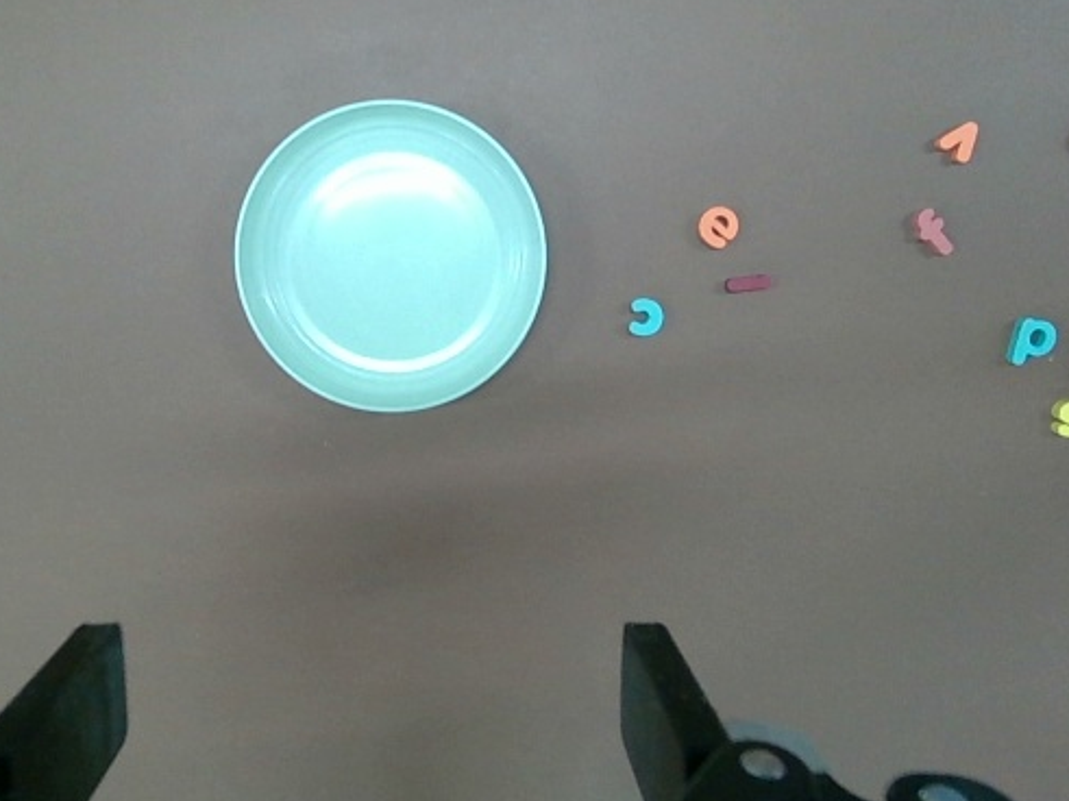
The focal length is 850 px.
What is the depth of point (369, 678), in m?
0.59
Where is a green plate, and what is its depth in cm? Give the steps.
Pixel: (390, 253)
Edges: (236, 255), (545, 255)
Size in the image = 545 − 236 = 309 px
Actual size ≈ 19.6 cm
Distance from the camera = focal length × actual size / size in the image = 850 × 19.6 / 309 = 53.9 cm
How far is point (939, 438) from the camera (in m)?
0.56
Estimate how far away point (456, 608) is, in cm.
58.5
